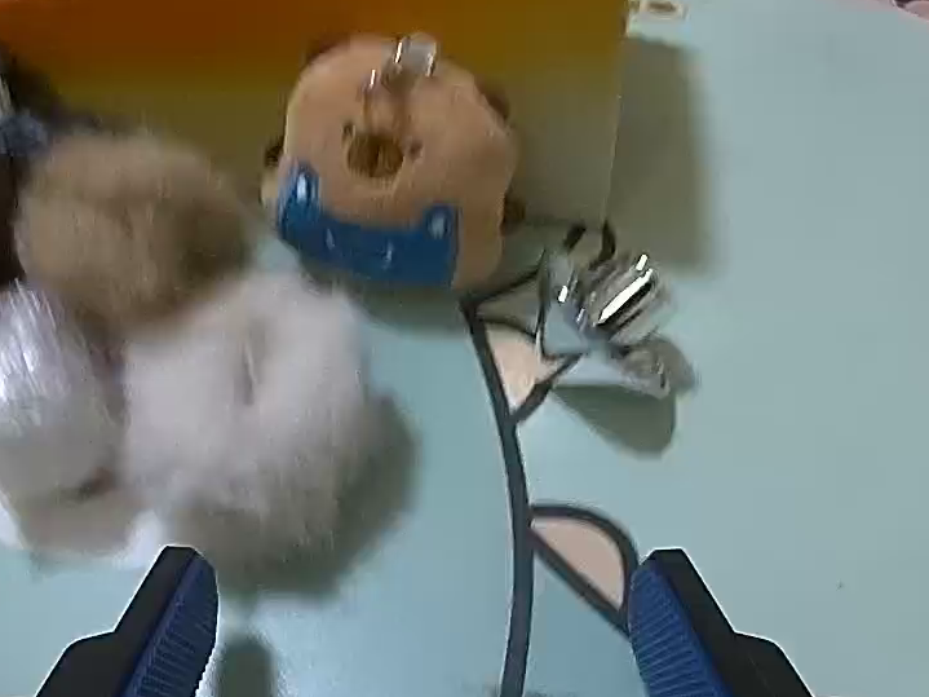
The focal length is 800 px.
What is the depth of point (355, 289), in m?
0.182
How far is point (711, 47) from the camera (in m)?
0.259
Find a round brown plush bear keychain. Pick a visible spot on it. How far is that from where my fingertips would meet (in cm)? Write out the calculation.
Where the fingertips would meet: at (423, 581), depth ≈ 12.9 cm
Round brown plush bear keychain: at (397, 157), depth ≈ 15.2 cm
Forward = object depth - fingertip depth = 15.2 - 12.9 = 2.3 cm
Right of the fingertips ≈ -0.5 cm
Down from the fingertips ≈ -7.6 cm
Total distance = sqrt(forward^2 + right^2 + down^2) = sqrt(2.3^2 + (-0.5)^2 + (-7.6)^2) = 8.0 cm
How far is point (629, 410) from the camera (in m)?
0.154
